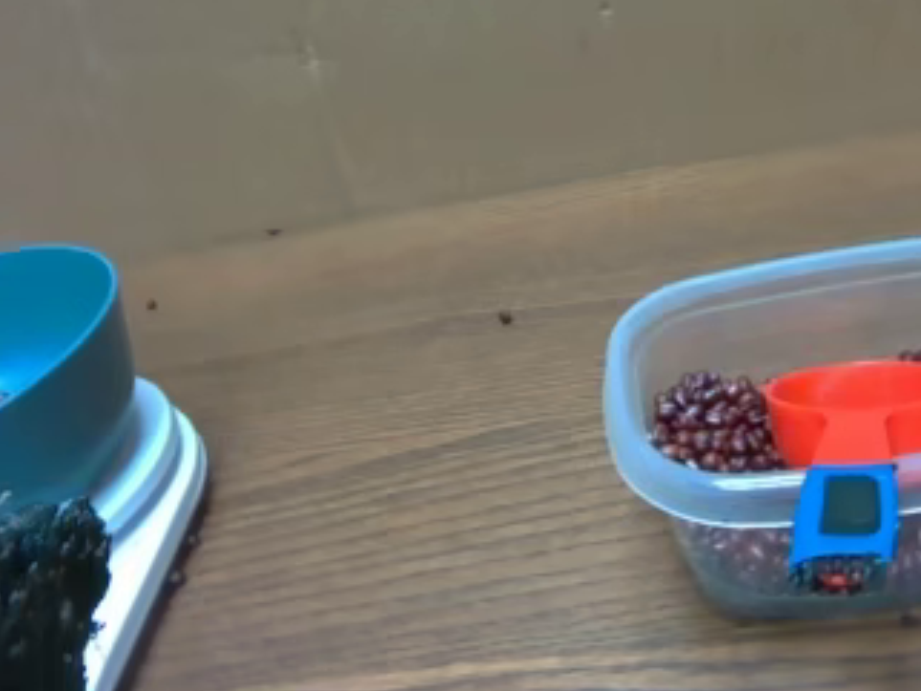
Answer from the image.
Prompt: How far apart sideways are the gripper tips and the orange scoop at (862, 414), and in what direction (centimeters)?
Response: 8.8 cm to the right

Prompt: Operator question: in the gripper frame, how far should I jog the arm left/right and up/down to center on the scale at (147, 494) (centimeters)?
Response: 16.4 cm to the left and 18.1 cm down

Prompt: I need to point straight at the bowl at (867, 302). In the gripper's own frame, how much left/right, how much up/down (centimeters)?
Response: 11.3 cm to the right and 10.4 cm down

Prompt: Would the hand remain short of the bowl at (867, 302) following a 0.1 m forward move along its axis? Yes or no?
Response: Yes

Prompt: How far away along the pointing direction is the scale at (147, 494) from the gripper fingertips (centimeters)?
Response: 21.2 cm

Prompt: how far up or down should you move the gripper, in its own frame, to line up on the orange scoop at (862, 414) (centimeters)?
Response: 9.8 cm down

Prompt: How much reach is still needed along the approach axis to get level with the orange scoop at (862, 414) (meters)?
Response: 0.155 m

